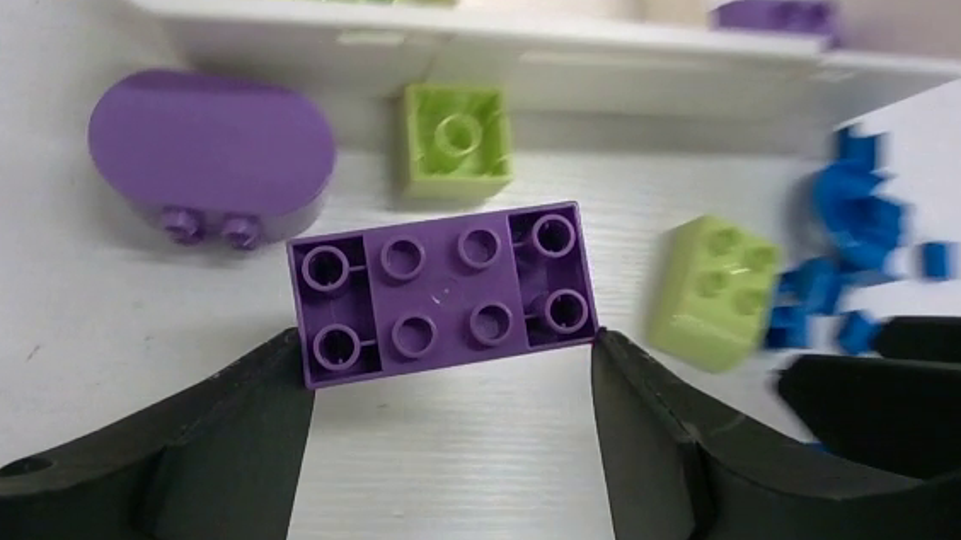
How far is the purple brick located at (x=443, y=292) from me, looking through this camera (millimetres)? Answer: approximately 140 mm
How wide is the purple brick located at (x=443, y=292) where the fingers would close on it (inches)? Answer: approximately 1.2 in
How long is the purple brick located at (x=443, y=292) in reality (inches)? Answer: approximately 2.5 in
